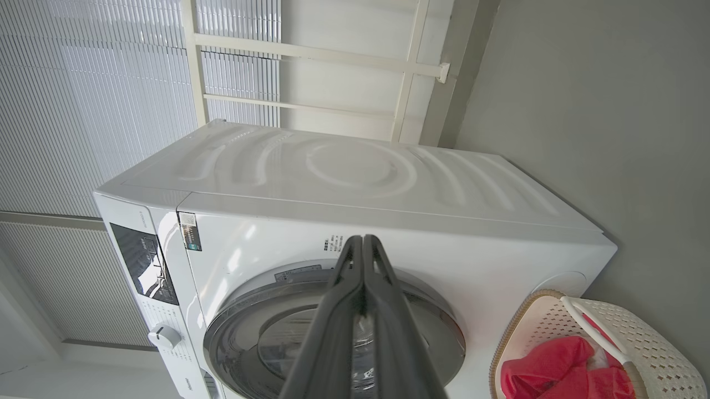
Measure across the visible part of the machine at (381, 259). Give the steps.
Real span ≈ 77.2 cm
Edges: (120, 259), (608, 259)
Span in pixels = 608 - 120 = 488 px
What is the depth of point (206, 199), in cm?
40.0
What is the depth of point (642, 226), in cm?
39.9
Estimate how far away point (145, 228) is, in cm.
39.1
